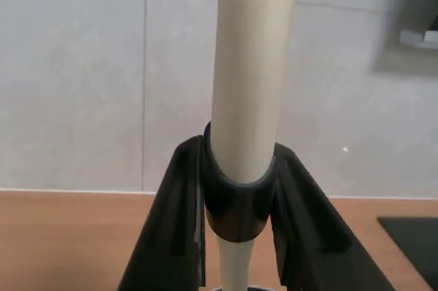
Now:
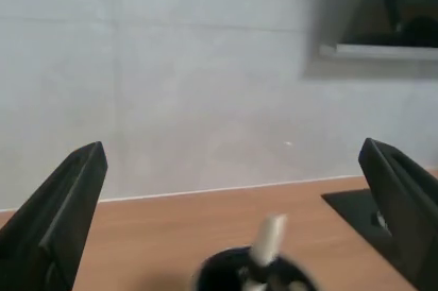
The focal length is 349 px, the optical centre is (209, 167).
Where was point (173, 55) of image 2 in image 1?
[210, 31]
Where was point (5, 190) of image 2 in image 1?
[16, 169]
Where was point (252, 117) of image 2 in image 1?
[301, 114]
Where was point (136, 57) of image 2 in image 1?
[165, 30]
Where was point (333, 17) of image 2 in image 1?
out of view
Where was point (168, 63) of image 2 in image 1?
[203, 39]
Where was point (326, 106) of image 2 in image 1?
[399, 110]
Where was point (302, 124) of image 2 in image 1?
[364, 129]
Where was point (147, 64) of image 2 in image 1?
[178, 39]
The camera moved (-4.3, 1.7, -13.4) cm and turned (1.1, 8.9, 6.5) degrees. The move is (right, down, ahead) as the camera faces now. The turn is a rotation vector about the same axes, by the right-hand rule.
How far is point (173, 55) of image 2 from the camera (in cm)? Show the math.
In image 1: (210, 31)
Lens distortion: small
Without the rotation = (210, 31) rotated by (-1.1, -8.9, -6.5) degrees = (140, 41)
Parallax in x = 140 - 173 = -33 px
Pixels from centre = 140 - 209 = -69 px
Depth = (focal length · move right - pixels from centre · move ahead) / parallax = (349 · (-4.3) - (-69) · (-13.4)) / (-33) = (-1500.7 - 924.6) / (-33) = -2425.3 / (-33) = 73.5 cm
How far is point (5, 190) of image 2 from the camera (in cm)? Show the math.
In image 1: (16, 169)
Lens distortion: small
Without the rotation = (16, 169) rotated by (-1.1, -8.9, -6.5) degrees = (-60, 204)
Parallax in x = -60 - 5 = -65 px
Pixels from centre = -60 - 209 = -269 px
Depth = (focal length · move right - pixels from centre · move ahead) / parallax = (349 · (-4.3) - (-269) · (-13.4)) / (-65) = (-1500.7 - 3604.6) / (-65) = -5105.3 / (-65) = 78.5 cm
